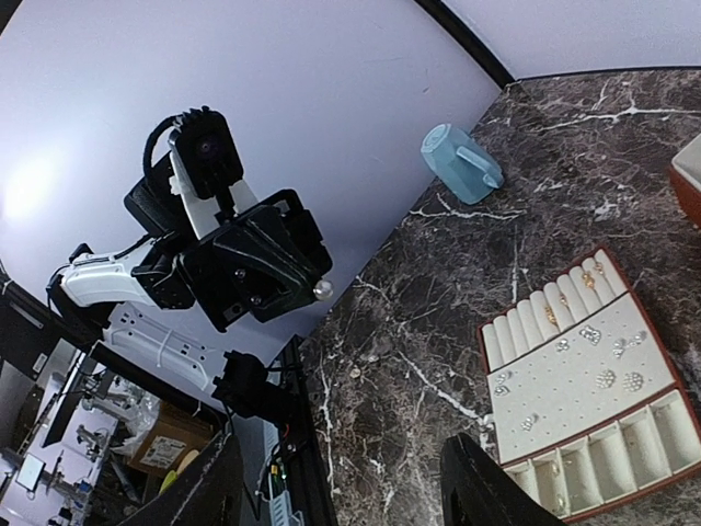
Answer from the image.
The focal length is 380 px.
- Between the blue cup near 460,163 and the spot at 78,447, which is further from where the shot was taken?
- The spot at 78,447
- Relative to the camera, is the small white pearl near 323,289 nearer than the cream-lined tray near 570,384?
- Yes
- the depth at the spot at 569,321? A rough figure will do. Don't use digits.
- Twenty-eight centimetres
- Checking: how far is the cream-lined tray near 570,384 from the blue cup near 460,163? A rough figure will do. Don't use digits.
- Thirty-four centimetres
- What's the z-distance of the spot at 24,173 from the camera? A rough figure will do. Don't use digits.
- Fifty-five centimetres
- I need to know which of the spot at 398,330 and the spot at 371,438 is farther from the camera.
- The spot at 398,330
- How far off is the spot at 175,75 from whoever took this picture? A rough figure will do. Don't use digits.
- Fifty-eight centimetres
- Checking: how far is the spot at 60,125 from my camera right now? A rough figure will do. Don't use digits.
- Fifty-five centimetres
